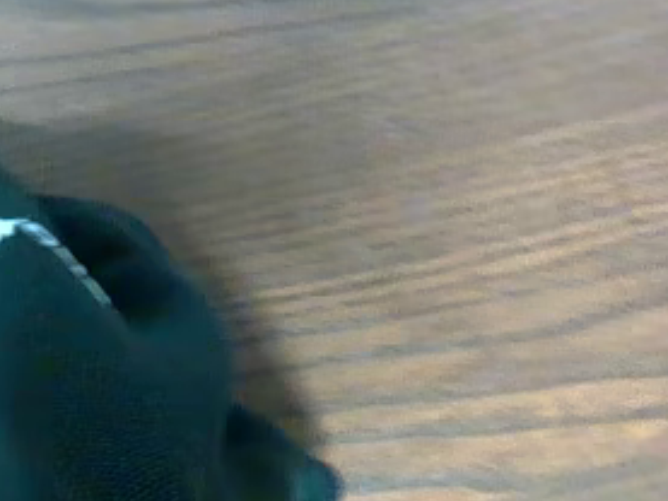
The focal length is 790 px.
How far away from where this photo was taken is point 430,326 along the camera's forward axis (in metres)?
0.29

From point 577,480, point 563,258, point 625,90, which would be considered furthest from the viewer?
point 625,90

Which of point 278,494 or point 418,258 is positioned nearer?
point 278,494

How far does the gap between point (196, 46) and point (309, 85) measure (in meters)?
0.05

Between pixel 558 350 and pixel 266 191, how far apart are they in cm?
12.1

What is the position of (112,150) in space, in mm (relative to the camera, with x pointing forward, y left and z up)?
(301, 87, 39)

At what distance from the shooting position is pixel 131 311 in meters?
0.26

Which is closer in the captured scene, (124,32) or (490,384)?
(490,384)

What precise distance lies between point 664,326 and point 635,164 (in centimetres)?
6.2

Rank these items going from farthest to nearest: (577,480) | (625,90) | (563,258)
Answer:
(625,90)
(563,258)
(577,480)

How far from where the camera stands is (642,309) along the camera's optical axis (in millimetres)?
303

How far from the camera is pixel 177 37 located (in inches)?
12.49

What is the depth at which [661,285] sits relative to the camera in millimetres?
306

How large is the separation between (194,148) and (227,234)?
3.8 centimetres

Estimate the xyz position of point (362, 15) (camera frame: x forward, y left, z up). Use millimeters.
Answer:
(328, -10, 93)

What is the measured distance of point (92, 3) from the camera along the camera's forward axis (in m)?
0.32

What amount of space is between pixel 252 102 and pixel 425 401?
13.2 cm

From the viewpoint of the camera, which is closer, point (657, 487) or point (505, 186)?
point (657, 487)

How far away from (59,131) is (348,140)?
11.3cm

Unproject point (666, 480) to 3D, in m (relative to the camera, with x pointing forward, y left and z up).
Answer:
(0.285, -0.114, -0.081)

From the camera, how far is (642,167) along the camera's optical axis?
0.32m

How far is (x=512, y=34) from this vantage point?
33.1 cm

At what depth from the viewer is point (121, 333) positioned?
0.832 feet
